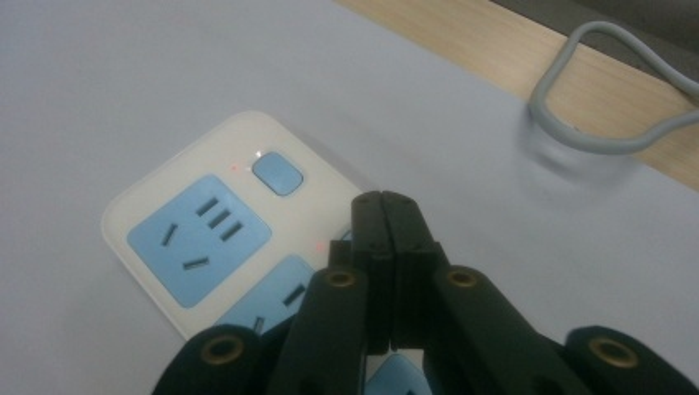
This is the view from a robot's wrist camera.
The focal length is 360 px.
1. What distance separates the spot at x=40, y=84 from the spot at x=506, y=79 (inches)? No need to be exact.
10
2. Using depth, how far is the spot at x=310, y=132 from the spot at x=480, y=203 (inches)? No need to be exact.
3
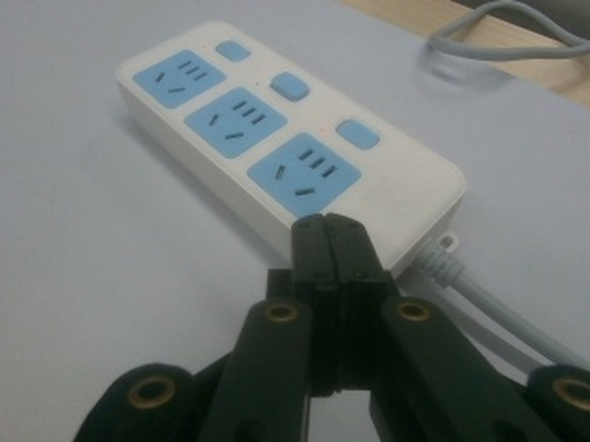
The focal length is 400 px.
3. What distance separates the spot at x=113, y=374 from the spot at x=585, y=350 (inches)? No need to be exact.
7
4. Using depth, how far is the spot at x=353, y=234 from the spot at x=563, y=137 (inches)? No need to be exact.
7
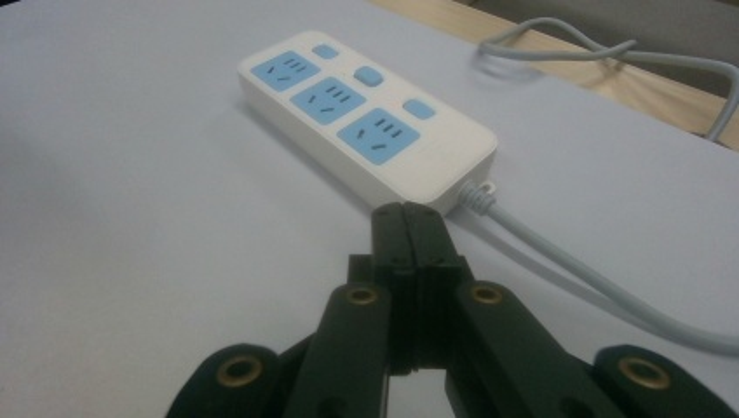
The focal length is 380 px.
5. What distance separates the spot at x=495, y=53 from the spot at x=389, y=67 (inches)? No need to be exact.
3
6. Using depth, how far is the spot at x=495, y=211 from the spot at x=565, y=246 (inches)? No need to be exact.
2
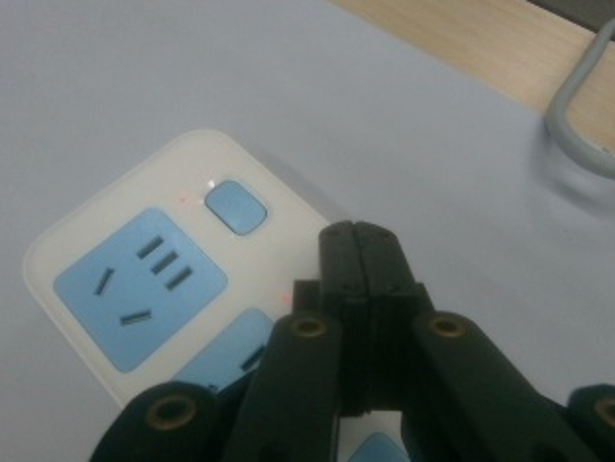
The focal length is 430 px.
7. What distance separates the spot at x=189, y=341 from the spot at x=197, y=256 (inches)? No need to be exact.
1
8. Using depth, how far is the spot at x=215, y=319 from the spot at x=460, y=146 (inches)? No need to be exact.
5
